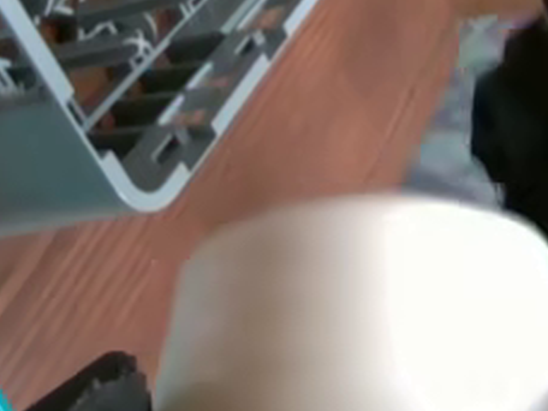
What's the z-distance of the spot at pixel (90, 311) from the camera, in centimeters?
46.5 cm
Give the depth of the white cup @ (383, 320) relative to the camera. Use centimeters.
8.8 cm
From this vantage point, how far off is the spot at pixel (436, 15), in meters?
0.946 m
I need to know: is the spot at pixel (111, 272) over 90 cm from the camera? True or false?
False
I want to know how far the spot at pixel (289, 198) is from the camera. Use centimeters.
64.1 cm
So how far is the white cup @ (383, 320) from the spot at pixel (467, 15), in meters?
0.981 m
